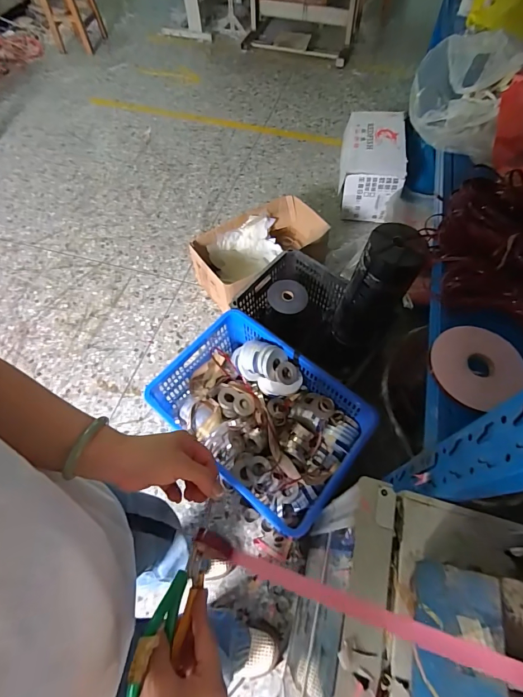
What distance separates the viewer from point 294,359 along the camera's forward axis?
1.186 metres

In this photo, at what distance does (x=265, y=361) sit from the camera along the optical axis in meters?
1.158

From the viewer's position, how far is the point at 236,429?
121.5 cm

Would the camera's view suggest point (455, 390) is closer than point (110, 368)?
Yes

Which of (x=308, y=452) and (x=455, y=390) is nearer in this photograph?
(x=455, y=390)

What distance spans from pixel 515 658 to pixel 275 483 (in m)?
0.900

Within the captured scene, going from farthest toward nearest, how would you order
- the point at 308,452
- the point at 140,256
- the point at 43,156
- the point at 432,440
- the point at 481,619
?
the point at 43,156 → the point at 140,256 → the point at 308,452 → the point at 432,440 → the point at 481,619

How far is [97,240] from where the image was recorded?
184.3 cm

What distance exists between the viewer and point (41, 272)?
5.765 ft

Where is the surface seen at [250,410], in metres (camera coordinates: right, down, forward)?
(-0.036, 0.193, 1.223)

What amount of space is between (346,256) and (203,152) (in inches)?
47.76

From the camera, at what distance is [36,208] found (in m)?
1.955

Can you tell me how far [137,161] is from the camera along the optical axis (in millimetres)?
2111

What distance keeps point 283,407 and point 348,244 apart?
3.064ft

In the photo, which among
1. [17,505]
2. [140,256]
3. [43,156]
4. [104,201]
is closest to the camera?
[17,505]

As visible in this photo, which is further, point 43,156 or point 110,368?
point 43,156

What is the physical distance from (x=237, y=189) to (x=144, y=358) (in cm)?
112.6

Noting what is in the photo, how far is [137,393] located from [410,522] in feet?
3.899

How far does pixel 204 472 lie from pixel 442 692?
0.292 m

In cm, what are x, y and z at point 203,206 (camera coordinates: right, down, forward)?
(-31.6, -78.6, 194.8)

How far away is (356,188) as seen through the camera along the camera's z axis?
1.686 m

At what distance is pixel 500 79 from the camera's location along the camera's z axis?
80.4 cm

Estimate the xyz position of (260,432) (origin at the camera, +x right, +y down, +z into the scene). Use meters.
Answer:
(-0.001, 0.260, 1.204)
